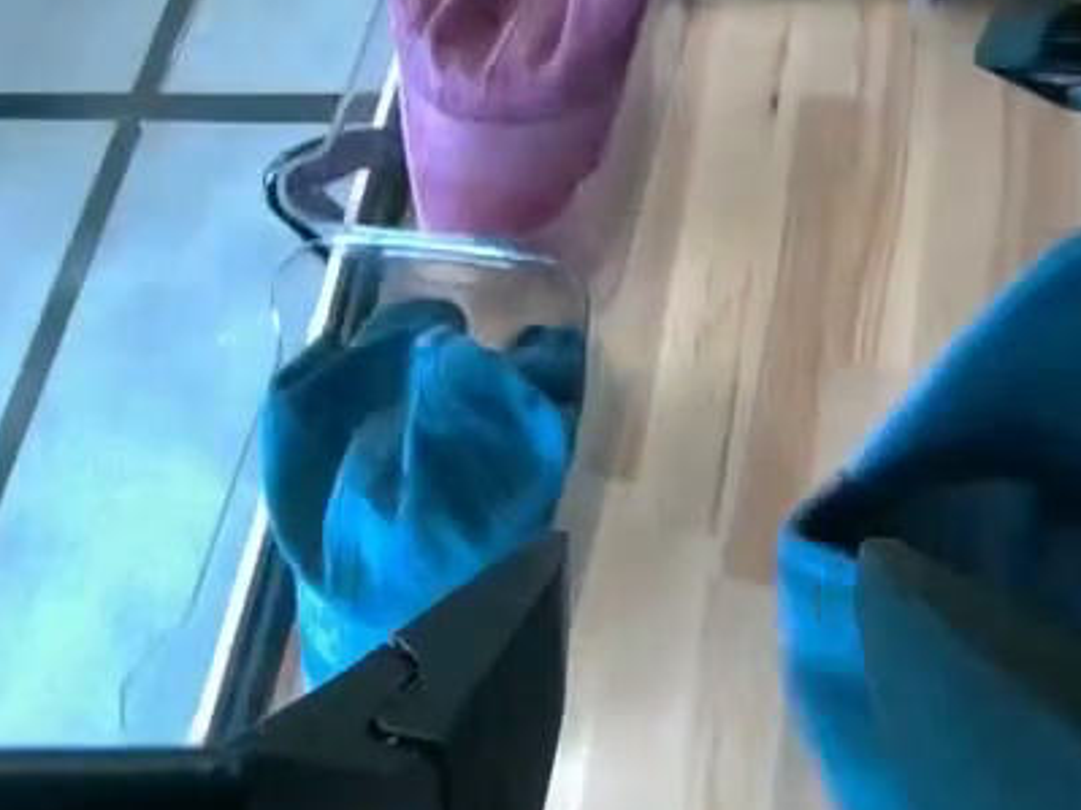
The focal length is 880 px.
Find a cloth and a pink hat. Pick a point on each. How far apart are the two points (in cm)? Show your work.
Cloth: pixel (415, 421), depth: about 37.3 cm
Pink hat: pixel (518, 6), depth: about 49.4 cm
Difference across the image: about 23.7 cm
Depth difference = 49.4 - 37.3 = 12.1 cm
Total distance = sqrt(difference across the image^2 + depth difference^2) = sqrt(23.7^2 + 12.1^2) = 26.6 cm
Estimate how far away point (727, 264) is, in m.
0.504
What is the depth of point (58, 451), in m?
1.635
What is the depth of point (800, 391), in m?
0.470
